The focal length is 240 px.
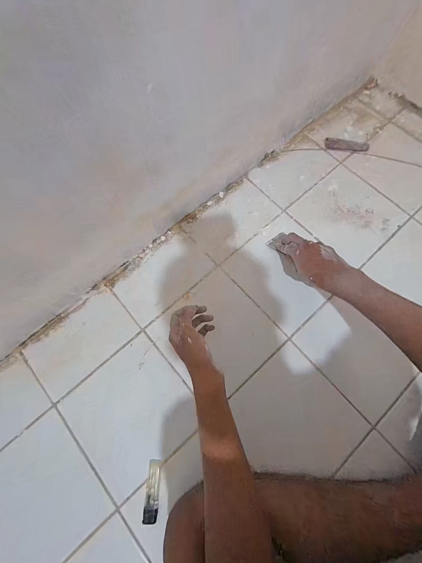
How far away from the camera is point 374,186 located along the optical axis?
1.809ft

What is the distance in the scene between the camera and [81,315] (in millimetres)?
485

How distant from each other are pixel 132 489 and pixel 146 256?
1.358ft

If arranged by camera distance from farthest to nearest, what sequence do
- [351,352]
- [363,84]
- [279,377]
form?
1. [363,84]
2. [279,377]
3. [351,352]

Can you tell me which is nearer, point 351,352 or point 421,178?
point 351,352

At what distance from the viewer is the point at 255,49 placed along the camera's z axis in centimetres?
48.2

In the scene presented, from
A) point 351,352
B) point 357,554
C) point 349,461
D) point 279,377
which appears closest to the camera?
point 357,554

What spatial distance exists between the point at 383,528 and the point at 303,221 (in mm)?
538

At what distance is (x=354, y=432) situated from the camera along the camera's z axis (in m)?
0.470

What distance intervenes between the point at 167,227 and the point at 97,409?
380mm

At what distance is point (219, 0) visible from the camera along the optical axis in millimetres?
433

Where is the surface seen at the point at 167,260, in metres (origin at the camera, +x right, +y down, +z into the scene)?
(-0.092, -0.046, 0.514)

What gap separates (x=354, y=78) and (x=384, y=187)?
326 millimetres

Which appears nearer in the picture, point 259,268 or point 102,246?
point 102,246

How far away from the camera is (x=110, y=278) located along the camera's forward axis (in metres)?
0.508

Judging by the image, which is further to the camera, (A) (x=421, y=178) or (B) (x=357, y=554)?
(A) (x=421, y=178)

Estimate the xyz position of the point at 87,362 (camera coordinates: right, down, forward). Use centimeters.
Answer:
(-23.8, 15.5, 46.3)

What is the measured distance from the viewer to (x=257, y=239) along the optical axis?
20.65 inches

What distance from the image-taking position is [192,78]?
474 mm

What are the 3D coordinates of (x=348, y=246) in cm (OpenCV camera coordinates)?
(29.6, -7.4, 52.0)

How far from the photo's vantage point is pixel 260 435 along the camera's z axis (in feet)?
1.733

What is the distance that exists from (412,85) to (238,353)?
0.851 metres

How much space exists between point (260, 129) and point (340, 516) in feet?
2.422
